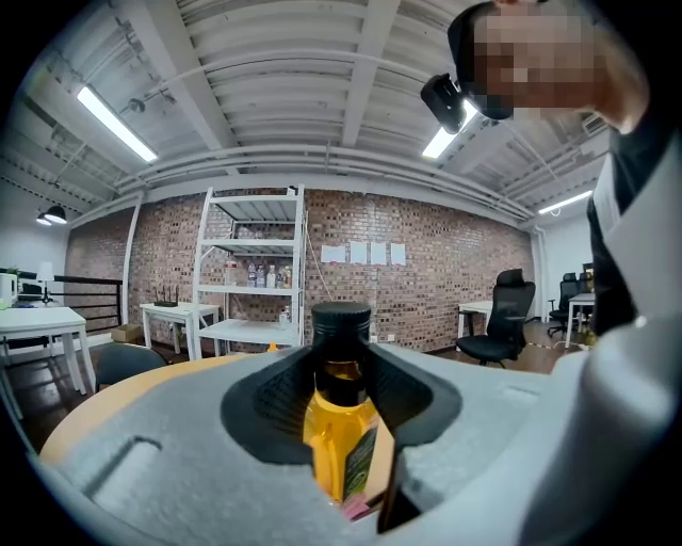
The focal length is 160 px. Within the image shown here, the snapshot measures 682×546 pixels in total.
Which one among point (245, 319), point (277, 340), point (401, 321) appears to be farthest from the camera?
point (401, 321)

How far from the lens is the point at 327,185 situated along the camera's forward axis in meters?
2.120

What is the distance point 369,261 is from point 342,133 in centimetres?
164.9

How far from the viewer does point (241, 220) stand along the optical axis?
187.1 centimetres

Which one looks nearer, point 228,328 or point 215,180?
point 228,328

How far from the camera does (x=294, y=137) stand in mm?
1776

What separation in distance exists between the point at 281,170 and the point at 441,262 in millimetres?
2808

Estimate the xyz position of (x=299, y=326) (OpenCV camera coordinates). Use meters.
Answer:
(-0.442, 0.637, 1.670)

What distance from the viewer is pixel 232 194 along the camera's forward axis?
1.956 m

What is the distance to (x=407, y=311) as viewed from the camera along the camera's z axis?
211.4 cm

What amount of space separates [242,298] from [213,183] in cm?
180.3

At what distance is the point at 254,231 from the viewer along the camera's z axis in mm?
1924

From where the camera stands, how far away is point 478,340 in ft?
3.975

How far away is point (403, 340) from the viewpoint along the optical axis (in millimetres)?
2067

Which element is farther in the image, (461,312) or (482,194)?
(482,194)

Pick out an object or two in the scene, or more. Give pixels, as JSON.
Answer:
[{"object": "black cap", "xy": [341, 317]}]

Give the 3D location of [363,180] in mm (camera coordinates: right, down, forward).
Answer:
(348, -1307, 2200)

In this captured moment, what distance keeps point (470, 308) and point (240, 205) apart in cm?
327.7
